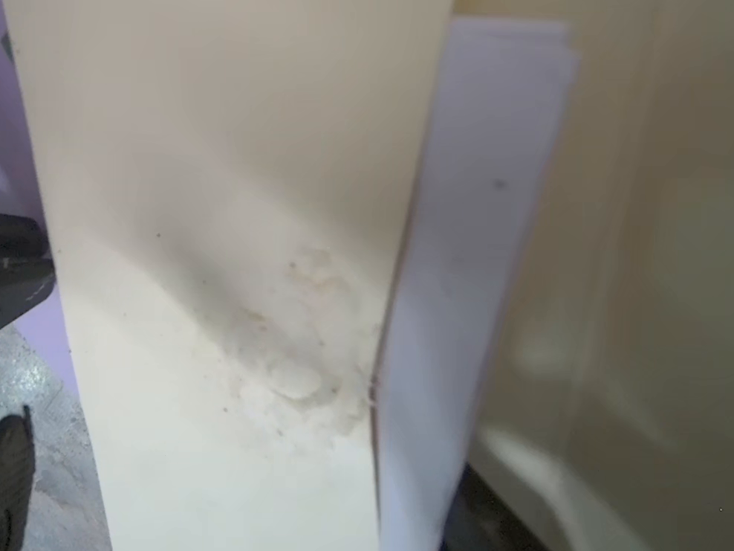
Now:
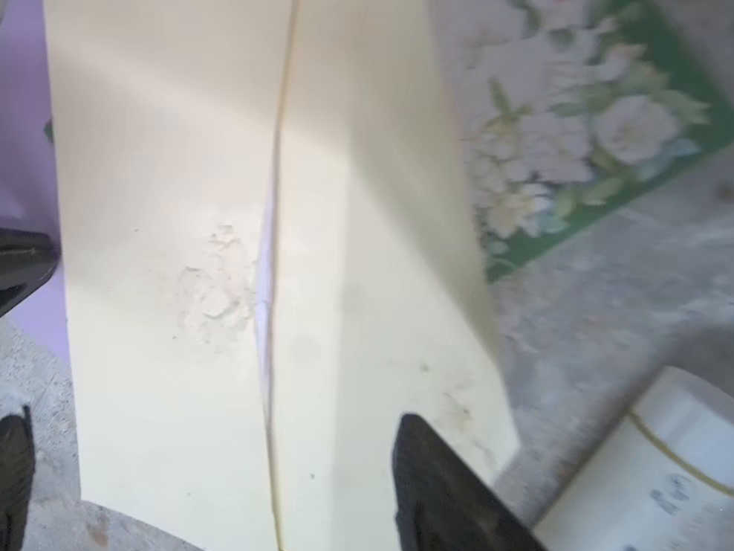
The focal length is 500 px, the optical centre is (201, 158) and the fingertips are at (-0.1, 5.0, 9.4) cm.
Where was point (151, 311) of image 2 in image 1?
[190, 362]
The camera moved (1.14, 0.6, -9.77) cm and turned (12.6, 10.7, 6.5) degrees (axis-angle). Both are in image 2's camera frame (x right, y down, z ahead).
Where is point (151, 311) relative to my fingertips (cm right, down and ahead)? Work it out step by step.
Same point in image 1: (190, 362)
Lens distortion: small
With the camera's turn undone = (190, 362) rotated by (-12.6, -10.7, -6.5) degrees = (121, 517)
Shift in y = 517 - 311 = 206 px
Pixels from centre = 517 - 158 = 359 px
Depth = (focal length · move down - pixels from centre · move ahead) / shift = (500 · 0.6 - 359 · (-9.77)) / 206 = (300 - (-3507.43)) / 206 = 3807.43 / 206 = 18.5 cm
Right of the camera ≈ -1.9 cm
Down from the camera ≈ 5.3 cm
Offset = (right, down, depth) - fingertips = (-1.9, 5.3, 18.5) - (-0.1, 5.0, 9.4) = (-1.8, 0.3, 9.1) cm
Between the fingers? no
